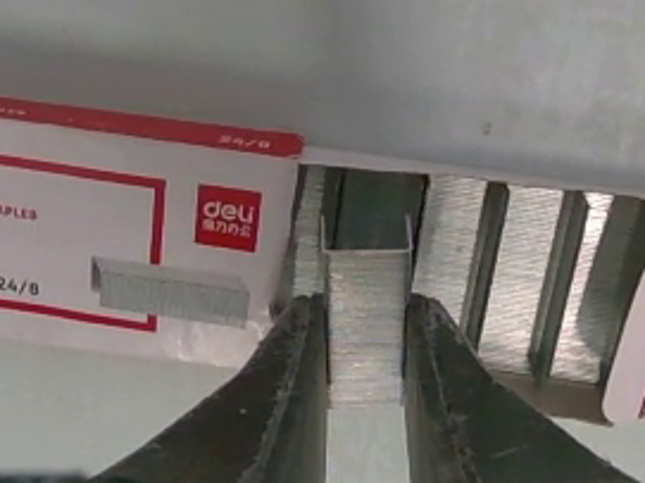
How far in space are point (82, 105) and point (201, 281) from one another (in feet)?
0.118

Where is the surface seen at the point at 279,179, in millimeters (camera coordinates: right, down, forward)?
(-7, -10, 148)

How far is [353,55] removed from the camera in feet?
0.492

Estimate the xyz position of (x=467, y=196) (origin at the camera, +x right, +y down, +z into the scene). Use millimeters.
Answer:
(24, -8, 153)

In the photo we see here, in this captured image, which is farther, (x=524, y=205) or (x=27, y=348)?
(x=27, y=348)

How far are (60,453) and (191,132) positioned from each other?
0.073 metres

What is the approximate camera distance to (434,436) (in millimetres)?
90

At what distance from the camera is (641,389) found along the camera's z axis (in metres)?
0.160

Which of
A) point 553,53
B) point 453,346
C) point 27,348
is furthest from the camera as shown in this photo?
point 27,348

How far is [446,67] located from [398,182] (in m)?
0.020

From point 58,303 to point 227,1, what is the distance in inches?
2.27

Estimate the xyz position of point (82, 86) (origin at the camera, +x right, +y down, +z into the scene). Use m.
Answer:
(-0.040, -0.026, 0.156)

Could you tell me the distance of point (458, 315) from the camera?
0.159 m

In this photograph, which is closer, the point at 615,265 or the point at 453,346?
the point at 453,346

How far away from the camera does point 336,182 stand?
150 mm

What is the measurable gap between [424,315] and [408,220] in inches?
0.90

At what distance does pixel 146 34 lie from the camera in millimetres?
152

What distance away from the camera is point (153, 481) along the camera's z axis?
0.260 ft

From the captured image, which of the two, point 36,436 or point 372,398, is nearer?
point 372,398

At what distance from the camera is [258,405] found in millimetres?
100

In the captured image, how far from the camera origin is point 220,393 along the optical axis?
10.4 centimetres

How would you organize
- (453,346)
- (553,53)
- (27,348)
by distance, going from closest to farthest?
(453,346) < (553,53) < (27,348)
